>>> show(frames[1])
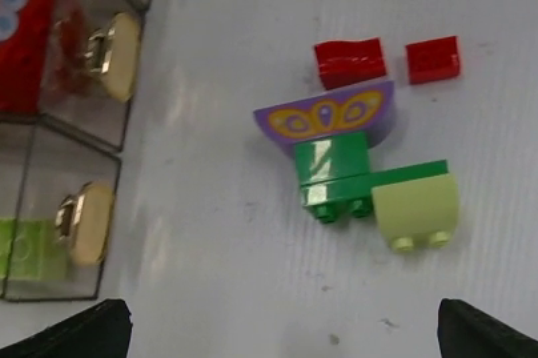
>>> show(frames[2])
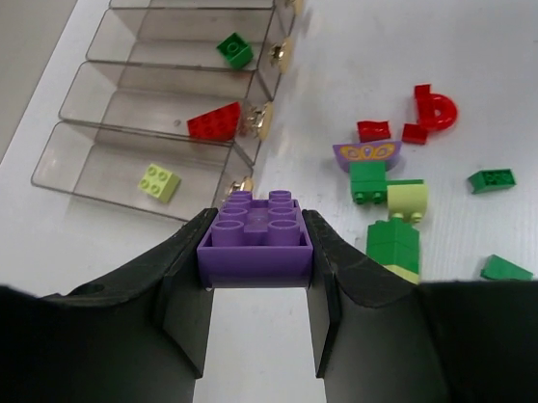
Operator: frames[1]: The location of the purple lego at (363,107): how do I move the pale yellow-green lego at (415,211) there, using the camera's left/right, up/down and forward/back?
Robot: left: 18 mm; up: 46 mm; forward: 20 mm
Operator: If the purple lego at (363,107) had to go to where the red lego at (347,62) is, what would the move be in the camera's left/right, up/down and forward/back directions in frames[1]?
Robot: left: 5 mm; up: 28 mm; forward: 23 mm
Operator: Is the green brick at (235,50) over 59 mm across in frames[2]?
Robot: no
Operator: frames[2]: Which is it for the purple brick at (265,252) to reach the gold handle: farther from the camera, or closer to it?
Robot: farther
